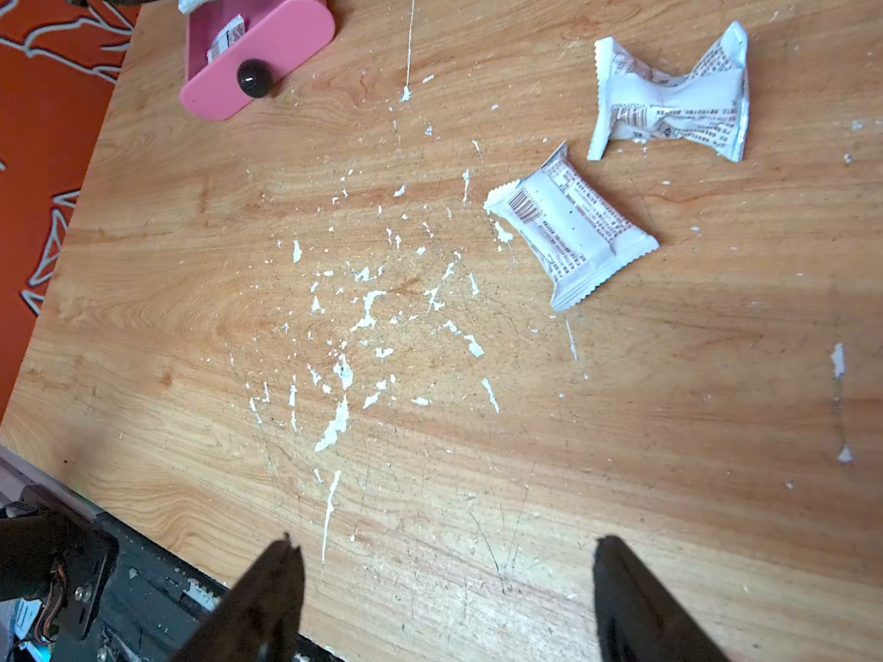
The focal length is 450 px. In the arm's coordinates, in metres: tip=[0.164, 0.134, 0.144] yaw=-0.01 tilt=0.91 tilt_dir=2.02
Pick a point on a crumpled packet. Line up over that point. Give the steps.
Crumpled packet: pixel (673, 94)
Where the gripper would land: (594, 513)
Offset right in the image: about 0.058 m
Offset up in the image: about 0.169 m
Image right, in the arm's axes = (cos(yaw), sin(yaw)) = (cos(-0.01), sin(-0.01)) = (1.000, -0.010)
Image up, in the arm's axes = (-sin(yaw), cos(yaw)) = (0.010, 1.000)
Move = offset right * image right + offset up * image up = 0.058 * (1.000, -0.010) + 0.169 * (0.010, 1.000) = (0.060, 0.168) m
Target = tip + move = (0.164, 0.134) + (0.060, 0.168) = (0.224, 0.302) m
Length of the move = sqrt(0.060^2 + 0.168^2) = 0.178 m
Already lined up (within 0.02 m)? 0.178 >= 0.02, so no
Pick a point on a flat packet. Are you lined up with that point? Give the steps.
Flat packet: pixel (571, 233)
Where the gripper would land: (594, 513)
Offset right in the image: about 0.005 m, ignoring height (the point only appears left of the landing spot because of the viewpoint)
Offset up in the image: about 0.120 m
Image right, in the arm's axes = (cos(yaw), sin(yaw)) = (cos(-0.01), sin(-0.01)) = (1.000, -0.010)
Image up, in the arm's axes = (-sin(yaw), cos(yaw)) = (0.010, 1.000)
Move = offset right * image right + offset up * image up = 0.005 * (1.000, -0.010) + 0.120 * (0.010, 1.000) = (0.006, 0.120) m
Target = tip + move = (0.164, 0.134) + (0.006, 0.120) = (0.170, 0.254) m
Length of the move = sqrt(0.006^2 + 0.120^2) = 0.120 m
Lined up (within 0.02 m)? 0.120 >= 0.02, so no
